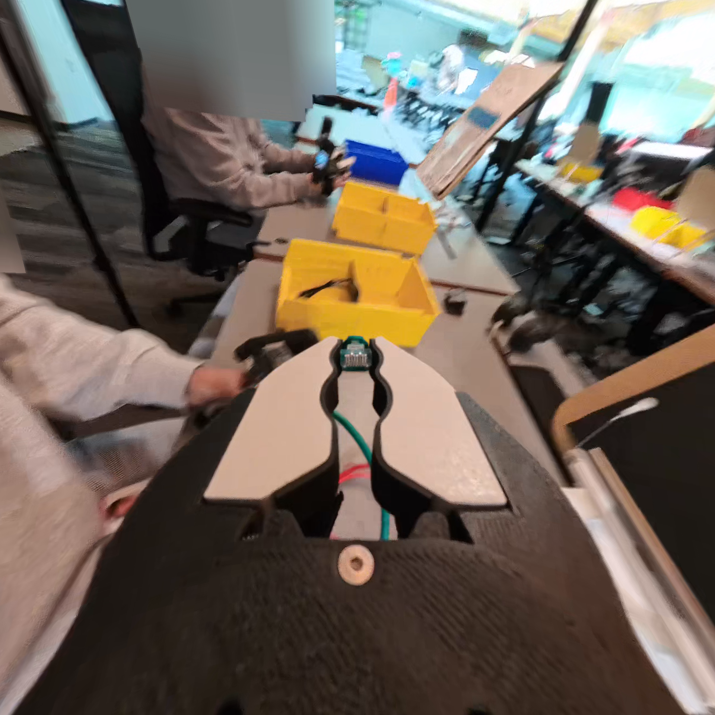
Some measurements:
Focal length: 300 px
How far does point (x=365, y=503) sit from point (x=446, y=342), in cm? About 39.5 cm.
So which is further, point (x=190, y=144) or point (x=25, y=634)? Point (x=190, y=144).
Estimate the distance between the camera and point (x=220, y=279). [cm] About 118.7 cm.
Distance of point (x=289, y=441) from the lens, in cm? About 7.8 cm.
